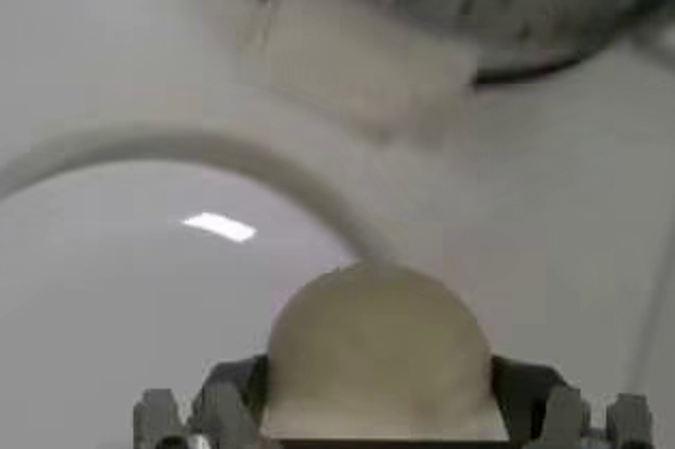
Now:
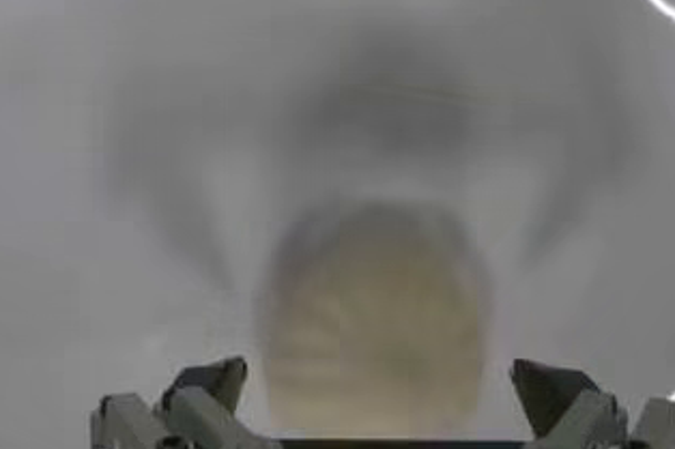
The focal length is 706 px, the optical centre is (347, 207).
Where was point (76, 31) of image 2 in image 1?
[1, 298]
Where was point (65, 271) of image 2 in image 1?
out of view
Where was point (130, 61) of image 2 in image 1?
[25, 324]
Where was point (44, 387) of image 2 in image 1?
out of view
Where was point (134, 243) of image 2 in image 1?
out of view
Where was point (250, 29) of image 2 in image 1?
[103, 327]
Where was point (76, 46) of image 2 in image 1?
out of view
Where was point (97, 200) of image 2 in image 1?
out of view
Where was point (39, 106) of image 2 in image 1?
out of view
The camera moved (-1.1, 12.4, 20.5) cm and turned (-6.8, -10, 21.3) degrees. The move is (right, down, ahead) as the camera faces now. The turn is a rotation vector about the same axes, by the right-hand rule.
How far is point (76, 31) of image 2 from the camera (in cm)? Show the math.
Same point in image 1: (1, 298)
Lens distortion: small
Corrected for the turn = (1, 298) rotated by (6.8, 10, -21.3) degrees = (181, 301)
Shift in y = 301 - 31 = 270 px
Pixels from centre = 301 - 207 = 94 px
Depth = (focal length · move down - pixels from centre · move ahead) / shift = (706 · 12.4 - 94 · 20.5) / 270 = (8754.4 - 1927) / 270 = 6827.4 / 270 = 25.3 cm
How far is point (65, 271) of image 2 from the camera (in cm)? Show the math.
Same point in image 1: out of view, so can't triangulate
Estimated depth ≈ 25.2 cm
